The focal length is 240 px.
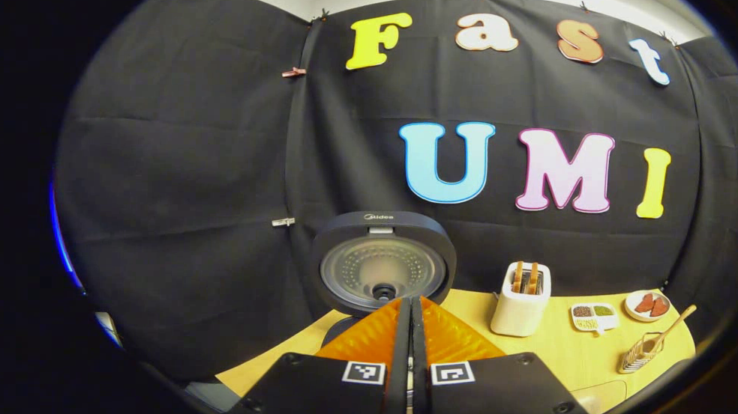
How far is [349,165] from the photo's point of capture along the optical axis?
936 millimetres

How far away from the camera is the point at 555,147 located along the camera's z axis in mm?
588

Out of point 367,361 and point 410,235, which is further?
point 410,235

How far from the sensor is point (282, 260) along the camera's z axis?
99.9cm

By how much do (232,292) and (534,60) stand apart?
57.53 inches

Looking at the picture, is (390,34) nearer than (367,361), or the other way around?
(367,361)

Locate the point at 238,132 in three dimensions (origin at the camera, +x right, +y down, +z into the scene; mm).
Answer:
(-507, -299, 780)

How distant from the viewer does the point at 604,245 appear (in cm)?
53.6

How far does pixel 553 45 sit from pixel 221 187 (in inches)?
52.09

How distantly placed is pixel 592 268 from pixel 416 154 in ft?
2.723

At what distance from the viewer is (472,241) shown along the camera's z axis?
78.8 cm

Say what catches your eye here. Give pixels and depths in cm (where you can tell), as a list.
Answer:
- plate (648, 304)
- small compartment dish (594, 316): 39.4 cm
- wooden spoon (676, 326)
- white toaster (522, 299): 43.7 cm
- wire chopstick holder (639, 357)

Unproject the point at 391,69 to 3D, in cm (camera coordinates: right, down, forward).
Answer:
(6.3, -60.6, 80.2)

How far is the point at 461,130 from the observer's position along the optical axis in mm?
728

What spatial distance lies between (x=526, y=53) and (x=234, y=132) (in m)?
1.104

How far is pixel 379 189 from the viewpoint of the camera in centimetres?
91.4

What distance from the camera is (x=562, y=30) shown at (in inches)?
16.67

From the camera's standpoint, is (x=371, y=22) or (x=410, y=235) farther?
(x=371, y=22)
